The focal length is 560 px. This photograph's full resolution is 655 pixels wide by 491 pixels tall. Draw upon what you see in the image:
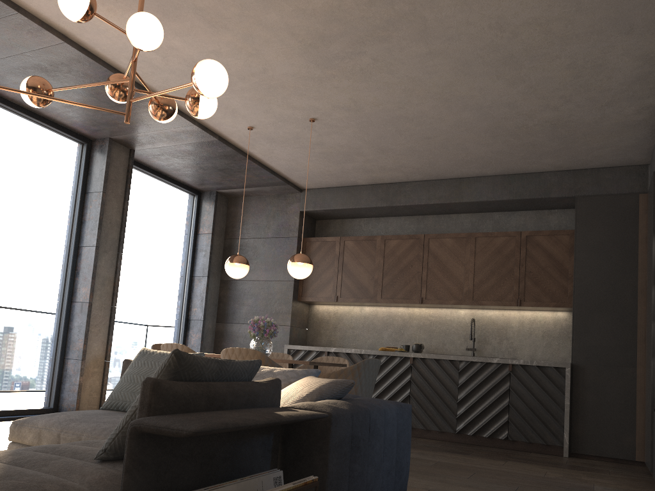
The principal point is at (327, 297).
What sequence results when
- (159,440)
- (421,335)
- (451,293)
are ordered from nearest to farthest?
(159,440) < (451,293) < (421,335)

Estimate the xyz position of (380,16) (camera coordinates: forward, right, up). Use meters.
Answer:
(3.71, 0.35, 1.85)

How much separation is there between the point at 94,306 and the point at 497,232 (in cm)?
457

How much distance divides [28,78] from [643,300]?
565 cm

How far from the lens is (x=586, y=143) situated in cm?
546

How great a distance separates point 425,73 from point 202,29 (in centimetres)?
170

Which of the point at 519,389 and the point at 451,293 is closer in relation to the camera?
the point at 519,389

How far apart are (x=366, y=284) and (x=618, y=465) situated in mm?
3385

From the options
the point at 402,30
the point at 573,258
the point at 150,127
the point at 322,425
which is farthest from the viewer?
the point at 573,258

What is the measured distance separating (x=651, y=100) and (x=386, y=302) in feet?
11.5

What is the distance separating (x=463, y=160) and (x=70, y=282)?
4419 mm

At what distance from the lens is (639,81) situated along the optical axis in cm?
427

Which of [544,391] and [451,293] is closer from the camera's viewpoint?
[544,391]

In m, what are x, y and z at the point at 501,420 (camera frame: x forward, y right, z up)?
(6.05, 1.87, -1.32)

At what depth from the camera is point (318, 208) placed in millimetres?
7462

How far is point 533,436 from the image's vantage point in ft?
19.4

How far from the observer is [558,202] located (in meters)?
6.39

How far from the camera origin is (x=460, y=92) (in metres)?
4.64

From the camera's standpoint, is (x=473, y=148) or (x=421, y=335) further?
(x=421, y=335)

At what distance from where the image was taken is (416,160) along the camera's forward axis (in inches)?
246

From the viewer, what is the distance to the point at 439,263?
6805mm

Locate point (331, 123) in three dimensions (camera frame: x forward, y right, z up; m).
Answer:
(5.45, 0.03, 1.67)

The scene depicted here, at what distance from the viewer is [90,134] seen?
607cm
